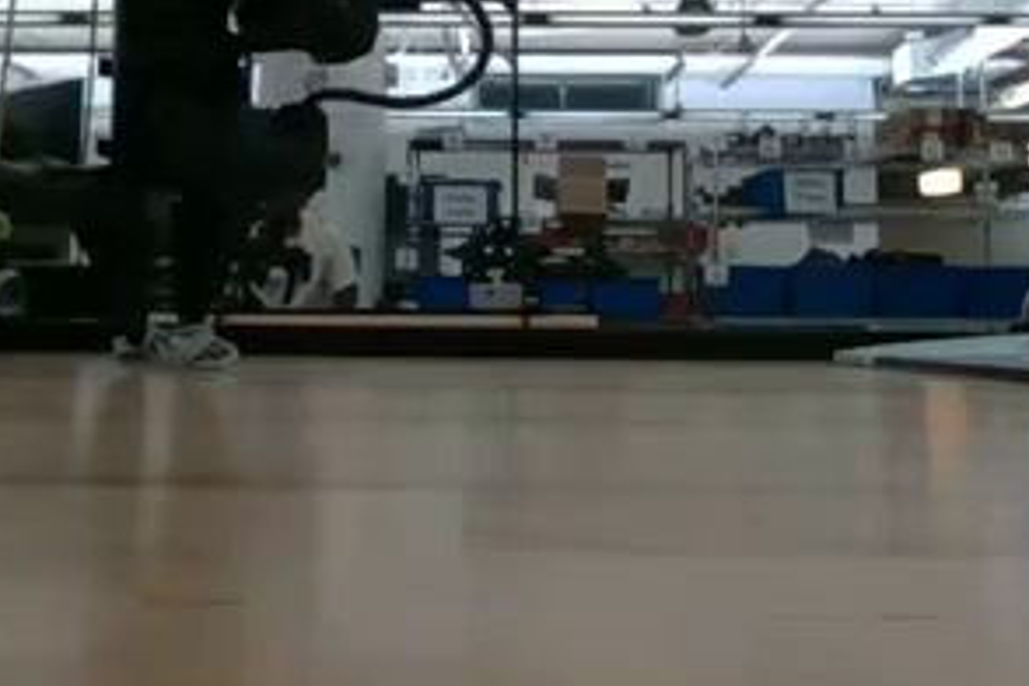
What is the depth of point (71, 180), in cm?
51.4
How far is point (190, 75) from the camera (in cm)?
55.5
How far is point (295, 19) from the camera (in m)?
0.585
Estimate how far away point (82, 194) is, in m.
0.516
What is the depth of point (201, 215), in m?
0.610
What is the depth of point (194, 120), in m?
0.532
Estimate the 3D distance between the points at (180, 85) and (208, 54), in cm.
2.3
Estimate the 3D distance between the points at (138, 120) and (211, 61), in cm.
4.6
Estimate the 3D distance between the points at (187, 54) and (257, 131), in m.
0.053
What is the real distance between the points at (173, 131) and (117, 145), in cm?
4.3
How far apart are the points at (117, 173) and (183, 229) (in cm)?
7.0
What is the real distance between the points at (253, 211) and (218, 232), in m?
0.022
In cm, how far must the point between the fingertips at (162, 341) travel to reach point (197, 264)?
4.4
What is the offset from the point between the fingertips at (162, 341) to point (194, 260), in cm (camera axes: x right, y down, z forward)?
1.4, -4.1, 1.1
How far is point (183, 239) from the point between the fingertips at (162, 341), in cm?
5.6
